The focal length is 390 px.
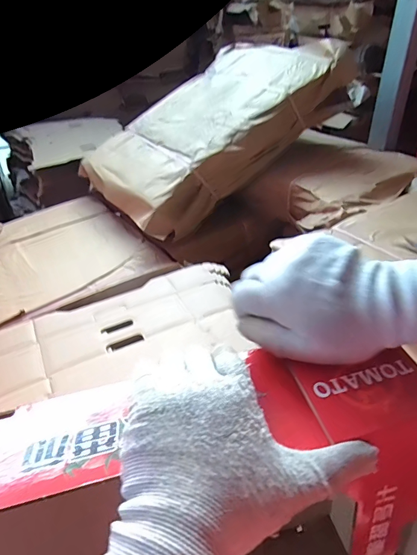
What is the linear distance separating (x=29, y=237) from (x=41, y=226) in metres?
0.073

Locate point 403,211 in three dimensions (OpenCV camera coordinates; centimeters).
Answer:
(42.9, -14.5, 86.1)

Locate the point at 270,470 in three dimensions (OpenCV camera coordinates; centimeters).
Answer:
(3.2, 10.0, 20.2)

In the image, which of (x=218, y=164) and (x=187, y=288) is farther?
(x=218, y=164)

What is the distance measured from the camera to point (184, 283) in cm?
87.2

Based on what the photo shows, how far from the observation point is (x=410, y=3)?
108.2cm

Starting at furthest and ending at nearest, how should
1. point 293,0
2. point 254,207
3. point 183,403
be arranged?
1. point 293,0
2. point 254,207
3. point 183,403

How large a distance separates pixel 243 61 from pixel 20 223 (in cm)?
92.9

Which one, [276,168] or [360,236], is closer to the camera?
[360,236]

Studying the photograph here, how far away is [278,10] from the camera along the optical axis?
6.152 ft

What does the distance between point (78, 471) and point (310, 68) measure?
4.106ft

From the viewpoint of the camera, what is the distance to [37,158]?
1561 millimetres

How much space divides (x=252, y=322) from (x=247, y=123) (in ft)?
3.150

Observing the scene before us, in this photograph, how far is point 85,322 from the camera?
2.577 feet

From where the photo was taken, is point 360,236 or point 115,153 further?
point 115,153

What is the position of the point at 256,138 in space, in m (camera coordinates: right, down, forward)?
(0.138, -0.400, 1.128)

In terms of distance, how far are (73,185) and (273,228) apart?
2.676 feet

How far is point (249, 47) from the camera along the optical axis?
1386 mm

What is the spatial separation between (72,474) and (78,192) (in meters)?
1.470

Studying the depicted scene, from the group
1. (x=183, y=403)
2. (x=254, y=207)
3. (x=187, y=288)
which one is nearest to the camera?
(x=183, y=403)

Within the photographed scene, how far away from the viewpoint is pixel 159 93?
8.388 feet

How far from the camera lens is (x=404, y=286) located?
241 millimetres

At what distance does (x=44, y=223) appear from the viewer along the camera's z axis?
4.171 ft
